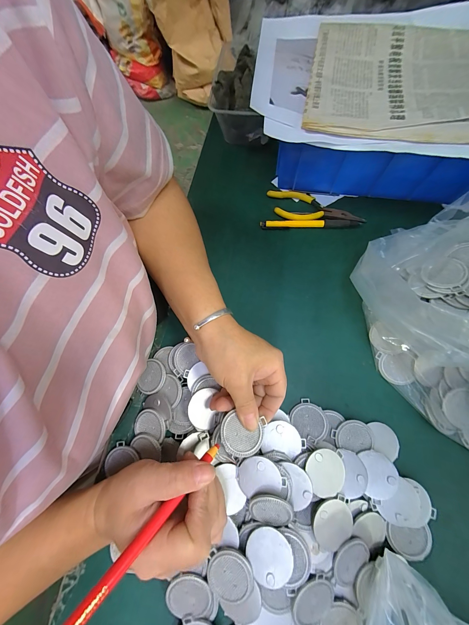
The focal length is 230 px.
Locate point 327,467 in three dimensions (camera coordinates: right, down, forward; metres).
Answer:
(0.089, 0.149, 0.224)

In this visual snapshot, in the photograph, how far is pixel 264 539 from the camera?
208mm

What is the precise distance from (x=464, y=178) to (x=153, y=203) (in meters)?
0.375

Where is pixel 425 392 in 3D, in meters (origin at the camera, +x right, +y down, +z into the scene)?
(0.208, 0.086, 0.254)

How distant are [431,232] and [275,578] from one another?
1.253ft

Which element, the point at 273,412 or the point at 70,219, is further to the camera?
the point at 273,412

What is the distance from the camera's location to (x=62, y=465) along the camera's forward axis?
16.9cm

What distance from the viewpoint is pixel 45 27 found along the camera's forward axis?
112mm

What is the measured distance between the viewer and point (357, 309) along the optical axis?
301 mm

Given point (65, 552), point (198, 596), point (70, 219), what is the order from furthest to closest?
point (198, 596)
point (65, 552)
point (70, 219)

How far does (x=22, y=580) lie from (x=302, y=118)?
1.680 ft

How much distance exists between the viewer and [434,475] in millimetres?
244

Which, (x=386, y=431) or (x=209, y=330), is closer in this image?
(x=209, y=330)

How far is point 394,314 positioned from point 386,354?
47mm

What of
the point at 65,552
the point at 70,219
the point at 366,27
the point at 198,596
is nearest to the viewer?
the point at 70,219

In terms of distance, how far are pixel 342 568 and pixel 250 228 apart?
384mm

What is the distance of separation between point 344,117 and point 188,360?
1.105 feet

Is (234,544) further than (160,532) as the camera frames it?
Yes

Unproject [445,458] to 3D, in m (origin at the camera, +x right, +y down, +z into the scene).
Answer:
(0.225, 0.156, 0.248)

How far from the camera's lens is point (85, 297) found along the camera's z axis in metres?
0.168

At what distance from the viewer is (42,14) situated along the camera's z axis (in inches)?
4.30

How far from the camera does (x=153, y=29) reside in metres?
1.525

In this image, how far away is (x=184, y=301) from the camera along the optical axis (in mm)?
229
